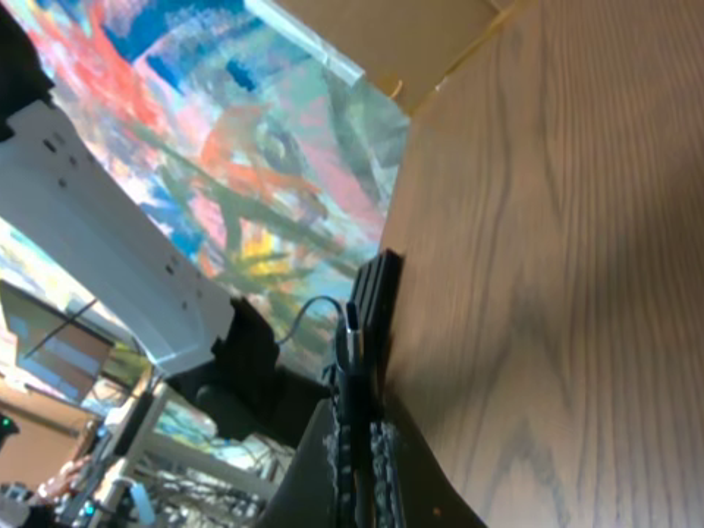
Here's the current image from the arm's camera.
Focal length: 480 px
Looking at this photo, what's the depth of the spot at pixel <16, 405>?
a: 1417.9 cm
b: 2867.2 cm
c: 346.7 cm
d: 701.2 cm
c
What's the depth of the spot at pixel <258, 30> in this frame?
a: 77.1 cm
b: 43.3 cm
c: 24.4 cm
d: 13.7 cm
a
Estimate the camera's range to the spot at pixel <225, 247>.
a: 88.8 cm
b: 61.5 cm
c: 128.3 cm
c
The spot at pixel <673, 276> is less than 20 cm from camera, true?
a: Yes
b: No
b
Could you work out the distance between the spot at pixel <673, 276> and the spot at pixel <299, 219>?
a: 20.0 cm
b: 92.1 cm
c: 9.4 cm
d: 43.0 cm
b
